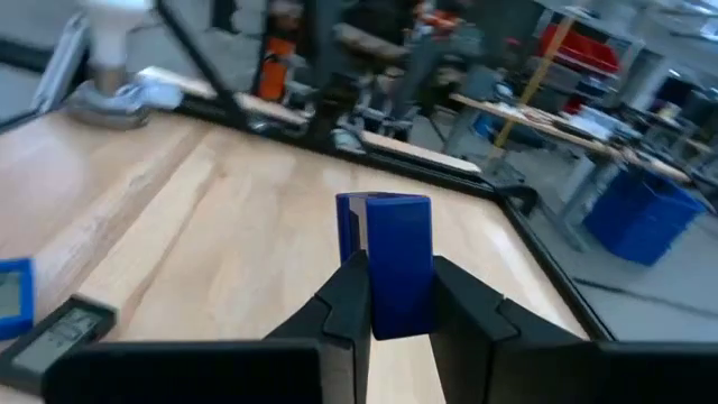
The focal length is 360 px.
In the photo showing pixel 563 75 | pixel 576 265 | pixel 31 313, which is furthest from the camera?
pixel 563 75

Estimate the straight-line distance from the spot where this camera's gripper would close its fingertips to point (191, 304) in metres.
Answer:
0.257

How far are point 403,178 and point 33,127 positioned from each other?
52.7 cm

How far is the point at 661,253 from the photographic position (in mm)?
2860

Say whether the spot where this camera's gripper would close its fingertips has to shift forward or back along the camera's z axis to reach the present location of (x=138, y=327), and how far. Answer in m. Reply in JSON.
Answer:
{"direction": "forward", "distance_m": 0.164}

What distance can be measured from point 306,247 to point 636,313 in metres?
2.645

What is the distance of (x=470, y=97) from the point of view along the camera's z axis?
2.133 metres

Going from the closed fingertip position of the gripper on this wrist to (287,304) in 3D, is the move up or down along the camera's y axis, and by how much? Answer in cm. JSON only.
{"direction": "down", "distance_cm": 7.5}

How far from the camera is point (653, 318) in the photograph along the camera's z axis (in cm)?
228.2

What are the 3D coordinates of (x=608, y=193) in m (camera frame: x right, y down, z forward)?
(2.057, -0.091, 2.988)

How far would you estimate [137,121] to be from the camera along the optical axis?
19.81 inches

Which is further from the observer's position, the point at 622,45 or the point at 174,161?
the point at 622,45

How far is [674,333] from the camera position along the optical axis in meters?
2.203

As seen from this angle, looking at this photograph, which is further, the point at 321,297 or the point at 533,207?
the point at 533,207

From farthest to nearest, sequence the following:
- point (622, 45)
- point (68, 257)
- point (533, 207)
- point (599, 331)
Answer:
point (622, 45) → point (533, 207) → point (599, 331) → point (68, 257)

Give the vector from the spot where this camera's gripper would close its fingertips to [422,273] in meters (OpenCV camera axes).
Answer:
(0.004, -0.002, -0.021)

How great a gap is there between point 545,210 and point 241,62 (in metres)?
2.767

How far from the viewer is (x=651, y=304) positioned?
2.411 meters

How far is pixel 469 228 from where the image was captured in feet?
1.922

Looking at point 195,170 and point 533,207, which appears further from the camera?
point 533,207

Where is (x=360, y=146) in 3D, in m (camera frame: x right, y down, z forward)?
(-0.001, -0.106, 0.662)

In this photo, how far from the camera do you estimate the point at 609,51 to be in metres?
4.371

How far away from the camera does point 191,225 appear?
38.5 cm

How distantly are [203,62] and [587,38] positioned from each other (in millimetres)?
5135

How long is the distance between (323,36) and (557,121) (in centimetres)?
258.7

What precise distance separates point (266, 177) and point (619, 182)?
3.261 metres

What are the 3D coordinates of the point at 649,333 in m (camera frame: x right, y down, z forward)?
(1.693, 0.760, 2.110)
